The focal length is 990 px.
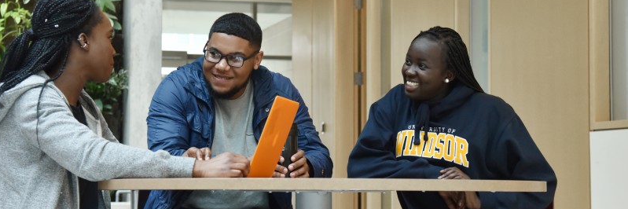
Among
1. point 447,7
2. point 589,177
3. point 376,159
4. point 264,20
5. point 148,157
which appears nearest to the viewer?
point 148,157

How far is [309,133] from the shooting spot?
282 cm

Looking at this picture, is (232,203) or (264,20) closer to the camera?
(232,203)

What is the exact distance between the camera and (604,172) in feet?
10.9

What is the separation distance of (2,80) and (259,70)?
0.81m

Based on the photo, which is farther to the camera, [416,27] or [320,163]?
[416,27]

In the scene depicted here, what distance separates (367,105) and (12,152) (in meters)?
4.25

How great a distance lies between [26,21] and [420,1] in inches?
84.9

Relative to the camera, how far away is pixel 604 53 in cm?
336

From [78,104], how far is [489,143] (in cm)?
102

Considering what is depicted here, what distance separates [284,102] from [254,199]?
493 mm

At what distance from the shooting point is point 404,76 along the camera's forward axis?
2702mm

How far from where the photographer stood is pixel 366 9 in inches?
253

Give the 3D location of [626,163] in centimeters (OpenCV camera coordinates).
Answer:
(99, 19, 317)

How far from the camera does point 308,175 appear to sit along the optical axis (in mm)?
2524

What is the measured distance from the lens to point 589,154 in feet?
11.2

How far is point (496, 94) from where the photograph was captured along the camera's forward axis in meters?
4.23

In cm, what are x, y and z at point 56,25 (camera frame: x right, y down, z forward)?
(-58, -18, 223)

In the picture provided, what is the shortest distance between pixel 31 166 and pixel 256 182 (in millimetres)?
510

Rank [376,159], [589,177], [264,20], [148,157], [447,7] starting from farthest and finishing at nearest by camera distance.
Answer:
[264,20], [447,7], [589,177], [376,159], [148,157]

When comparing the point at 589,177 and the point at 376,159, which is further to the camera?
the point at 589,177

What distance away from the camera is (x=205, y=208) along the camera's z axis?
8.55ft

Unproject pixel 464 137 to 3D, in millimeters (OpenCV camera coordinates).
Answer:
(385, 85, 2541)
